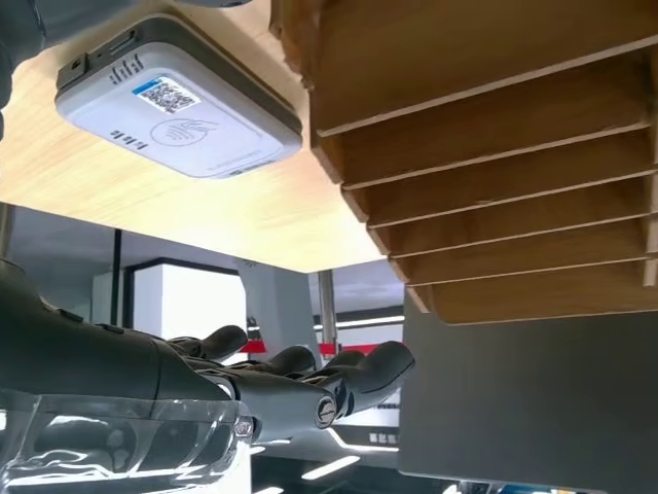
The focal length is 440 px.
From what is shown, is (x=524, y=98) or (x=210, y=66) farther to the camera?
(x=210, y=66)

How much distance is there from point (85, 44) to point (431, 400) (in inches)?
12.09

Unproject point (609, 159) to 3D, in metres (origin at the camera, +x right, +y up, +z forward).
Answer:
(0.091, 0.029, 0.152)

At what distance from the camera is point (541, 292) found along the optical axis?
0.698 feet

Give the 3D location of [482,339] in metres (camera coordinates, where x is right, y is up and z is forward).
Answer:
(0.111, -0.067, 0.332)

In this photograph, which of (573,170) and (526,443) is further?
(526,443)

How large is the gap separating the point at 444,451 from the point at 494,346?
0.081m

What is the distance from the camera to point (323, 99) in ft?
0.483

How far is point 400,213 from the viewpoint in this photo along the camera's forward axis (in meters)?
0.179

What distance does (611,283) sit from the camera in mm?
201

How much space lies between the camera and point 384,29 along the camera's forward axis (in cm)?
14.1

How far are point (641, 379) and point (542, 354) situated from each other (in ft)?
0.175

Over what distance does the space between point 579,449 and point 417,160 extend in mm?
218

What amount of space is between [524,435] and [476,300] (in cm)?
12.2

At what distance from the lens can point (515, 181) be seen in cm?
16.3

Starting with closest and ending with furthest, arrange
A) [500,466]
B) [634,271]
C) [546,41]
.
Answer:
[546,41], [634,271], [500,466]

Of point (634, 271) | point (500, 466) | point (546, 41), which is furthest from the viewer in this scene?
point (500, 466)

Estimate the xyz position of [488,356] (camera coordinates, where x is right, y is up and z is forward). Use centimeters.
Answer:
(11.3, -7.8, 32.3)

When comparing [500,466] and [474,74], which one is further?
[500,466]

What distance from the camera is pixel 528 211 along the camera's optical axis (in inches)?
7.09

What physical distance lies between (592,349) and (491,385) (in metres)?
0.066

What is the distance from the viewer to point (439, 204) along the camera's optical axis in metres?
0.173

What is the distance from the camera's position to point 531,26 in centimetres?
12.4
